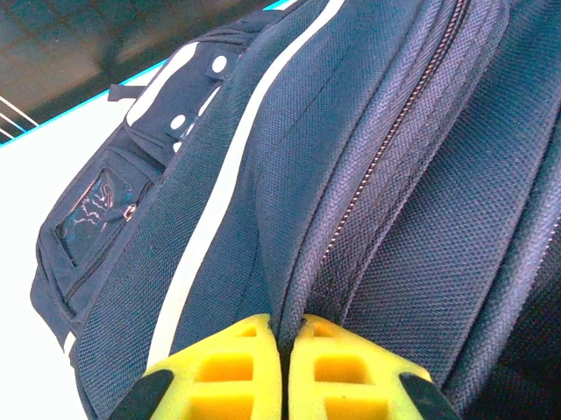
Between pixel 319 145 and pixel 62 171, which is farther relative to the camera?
pixel 62 171

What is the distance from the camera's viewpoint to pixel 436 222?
0.256 ft

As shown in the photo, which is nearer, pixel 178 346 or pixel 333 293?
pixel 333 293

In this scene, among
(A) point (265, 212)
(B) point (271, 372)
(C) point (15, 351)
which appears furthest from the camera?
(C) point (15, 351)

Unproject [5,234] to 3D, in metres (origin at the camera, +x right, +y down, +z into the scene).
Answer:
(-0.319, 0.028, 0.391)

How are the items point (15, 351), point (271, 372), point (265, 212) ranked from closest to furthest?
point (271, 372) < point (265, 212) < point (15, 351)

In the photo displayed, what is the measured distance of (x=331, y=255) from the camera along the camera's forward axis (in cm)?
7.9

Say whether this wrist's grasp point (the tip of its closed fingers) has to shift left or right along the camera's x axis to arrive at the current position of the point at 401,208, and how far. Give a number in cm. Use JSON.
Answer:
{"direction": "right", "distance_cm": 2.7}

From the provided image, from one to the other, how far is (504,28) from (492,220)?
4.9cm

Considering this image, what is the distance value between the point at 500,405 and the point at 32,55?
0.509 meters

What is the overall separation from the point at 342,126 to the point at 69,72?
18.50 inches

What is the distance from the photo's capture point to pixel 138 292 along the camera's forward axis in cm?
13.1

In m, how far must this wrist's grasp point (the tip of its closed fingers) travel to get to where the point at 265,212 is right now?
0.034

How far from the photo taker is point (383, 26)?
0.269ft

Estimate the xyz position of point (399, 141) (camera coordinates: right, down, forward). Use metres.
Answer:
(0.027, -0.016, 0.078)

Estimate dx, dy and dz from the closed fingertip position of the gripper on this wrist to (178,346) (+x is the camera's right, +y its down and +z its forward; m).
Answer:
(-0.035, 0.012, 0.021)

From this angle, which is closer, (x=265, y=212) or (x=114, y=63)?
(x=265, y=212)

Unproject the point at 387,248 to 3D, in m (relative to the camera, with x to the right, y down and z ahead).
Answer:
(0.025, 0.009, 0.081)

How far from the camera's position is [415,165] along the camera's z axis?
3.16 inches

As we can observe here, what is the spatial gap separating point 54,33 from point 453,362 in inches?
19.03

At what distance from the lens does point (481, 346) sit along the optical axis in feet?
0.224

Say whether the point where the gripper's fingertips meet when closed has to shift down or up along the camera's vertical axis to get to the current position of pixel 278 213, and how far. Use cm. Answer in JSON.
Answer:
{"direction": "up", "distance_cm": 3.3}

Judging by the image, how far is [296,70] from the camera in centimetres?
10.2

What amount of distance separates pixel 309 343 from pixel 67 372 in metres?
0.354

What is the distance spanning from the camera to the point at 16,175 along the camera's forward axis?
16.50 inches

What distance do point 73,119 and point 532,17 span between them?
490 millimetres

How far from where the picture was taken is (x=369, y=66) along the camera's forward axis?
0.079 metres
